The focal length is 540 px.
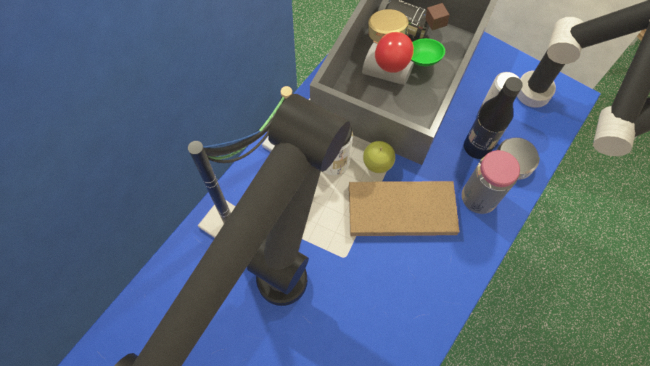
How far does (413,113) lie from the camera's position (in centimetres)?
116.8

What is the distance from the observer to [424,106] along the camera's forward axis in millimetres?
1176

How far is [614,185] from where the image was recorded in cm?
211.2

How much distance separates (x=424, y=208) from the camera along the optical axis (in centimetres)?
105.9

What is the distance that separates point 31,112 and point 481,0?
94.1 centimetres

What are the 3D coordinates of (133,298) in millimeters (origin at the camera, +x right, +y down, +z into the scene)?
(-355, 215, 1004)

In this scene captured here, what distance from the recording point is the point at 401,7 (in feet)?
3.939

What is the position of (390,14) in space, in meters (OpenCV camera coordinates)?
(0.142, -0.364, 1.167)

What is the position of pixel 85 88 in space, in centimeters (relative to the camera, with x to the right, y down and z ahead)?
(-49.3, -19.5, 111.0)

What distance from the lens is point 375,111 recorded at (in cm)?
103.3

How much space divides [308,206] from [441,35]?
682mm

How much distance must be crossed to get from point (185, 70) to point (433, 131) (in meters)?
0.696

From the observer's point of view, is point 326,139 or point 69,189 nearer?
point 326,139

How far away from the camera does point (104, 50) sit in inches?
43.16

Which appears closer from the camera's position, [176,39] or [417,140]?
[417,140]

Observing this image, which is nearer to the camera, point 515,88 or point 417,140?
point 515,88

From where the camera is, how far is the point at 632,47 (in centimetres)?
238.1

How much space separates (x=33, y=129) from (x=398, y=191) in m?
0.725

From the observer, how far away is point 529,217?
2.054m

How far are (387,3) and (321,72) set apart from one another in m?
0.274

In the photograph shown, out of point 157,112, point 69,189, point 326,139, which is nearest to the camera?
point 326,139

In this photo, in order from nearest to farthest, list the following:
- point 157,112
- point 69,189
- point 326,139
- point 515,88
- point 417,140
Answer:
point 326,139
point 515,88
point 417,140
point 69,189
point 157,112

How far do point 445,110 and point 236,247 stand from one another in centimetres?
54.9
